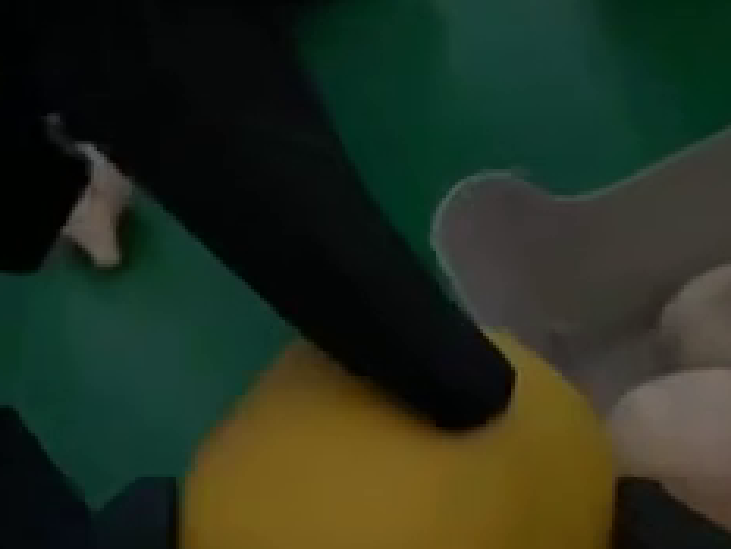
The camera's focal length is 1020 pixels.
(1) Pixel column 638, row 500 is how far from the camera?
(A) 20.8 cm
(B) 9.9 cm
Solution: B
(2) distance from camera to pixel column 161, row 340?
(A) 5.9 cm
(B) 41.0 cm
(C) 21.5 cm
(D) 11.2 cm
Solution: B
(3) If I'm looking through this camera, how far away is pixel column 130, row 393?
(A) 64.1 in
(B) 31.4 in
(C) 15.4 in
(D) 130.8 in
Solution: C
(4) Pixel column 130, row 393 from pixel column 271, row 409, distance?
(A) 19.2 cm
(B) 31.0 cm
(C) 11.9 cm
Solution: B
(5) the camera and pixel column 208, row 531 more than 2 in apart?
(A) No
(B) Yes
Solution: B
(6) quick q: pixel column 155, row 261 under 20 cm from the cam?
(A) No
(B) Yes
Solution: A
